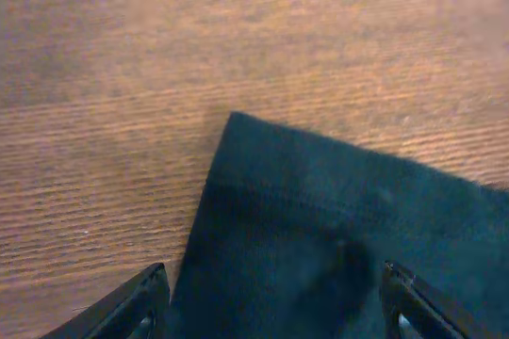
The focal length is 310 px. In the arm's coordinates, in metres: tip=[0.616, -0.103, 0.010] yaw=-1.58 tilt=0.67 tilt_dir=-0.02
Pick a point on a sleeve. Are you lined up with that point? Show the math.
Sleeve: at (370, 246)
Spot straight below the gripper: (273, 274)
Error right in the picture ~ 0.035 m
Error up in the picture ~ 0.010 m
Picture right, in the arm's axes = (cos(yaw), sin(yaw)) = (cos(-1.58), sin(-1.58)) = (-0.009, -1.000)
Picture up, in the arm's axes = (-sin(yaw), cos(yaw)) = (1.000, -0.009)
Move = error right * picture right + error up * picture up = 0.035 * (-0.009, -1.000) + 0.010 * (1.000, -0.009) = (0.010, -0.035) m
New position = tip + move = (0.616, -0.103) + (0.010, -0.035) = (0.626, -0.138) m
Length of the move = sqrt(0.010**2 + (-0.035)**2) = 0.036 m
Lined up (within 0.02 m)? 0.036 >= 0.02, so no
